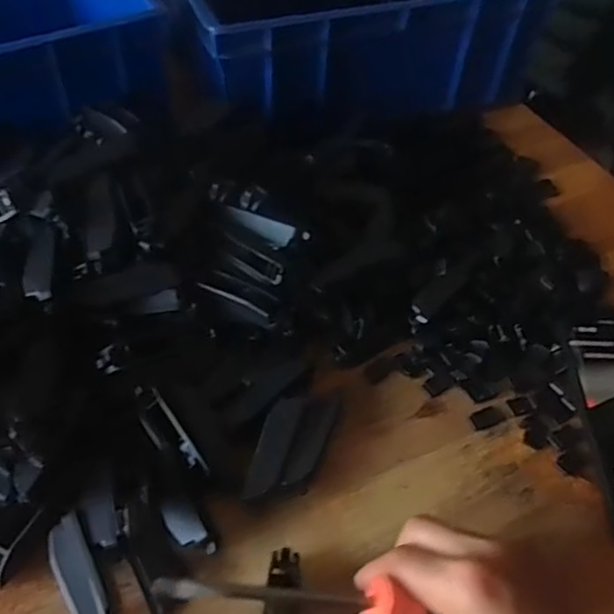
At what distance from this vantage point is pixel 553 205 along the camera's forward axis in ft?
1.772

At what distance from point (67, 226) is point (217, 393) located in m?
0.145

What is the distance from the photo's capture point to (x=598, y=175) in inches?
22.09

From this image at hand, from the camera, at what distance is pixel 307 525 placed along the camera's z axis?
0.356 m

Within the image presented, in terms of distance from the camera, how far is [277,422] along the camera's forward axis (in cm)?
37.7

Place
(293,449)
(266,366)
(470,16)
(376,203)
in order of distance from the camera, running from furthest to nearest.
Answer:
(470,16)
(376,203)
(266,366)
(293,449)

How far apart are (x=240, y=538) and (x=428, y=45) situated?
17.44 inches

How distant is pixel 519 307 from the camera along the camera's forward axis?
1.448ft

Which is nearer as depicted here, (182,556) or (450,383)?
(182,556)

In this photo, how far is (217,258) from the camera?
0.407 meters

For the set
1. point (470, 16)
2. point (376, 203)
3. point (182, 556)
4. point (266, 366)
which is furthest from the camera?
point (470, 16)

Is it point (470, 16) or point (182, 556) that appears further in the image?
point (470, 16)

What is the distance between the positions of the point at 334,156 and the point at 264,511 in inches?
10.57

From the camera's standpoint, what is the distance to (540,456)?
1.256ft

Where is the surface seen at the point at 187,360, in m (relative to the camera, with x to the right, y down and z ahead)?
(-0.076, 0.034, 0.397)

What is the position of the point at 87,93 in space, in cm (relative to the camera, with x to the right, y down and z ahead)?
(-17.4, -17.0, 49.0)

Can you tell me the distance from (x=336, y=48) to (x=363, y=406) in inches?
11.94

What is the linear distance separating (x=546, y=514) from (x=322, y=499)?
0.132 meters

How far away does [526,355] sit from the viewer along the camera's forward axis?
428 mm

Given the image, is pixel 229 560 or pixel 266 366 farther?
pixel 266 366

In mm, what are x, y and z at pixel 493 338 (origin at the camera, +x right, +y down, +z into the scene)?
(132, 22, 430)

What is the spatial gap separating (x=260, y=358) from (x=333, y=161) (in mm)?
167

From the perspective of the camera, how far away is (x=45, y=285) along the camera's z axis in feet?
1.222
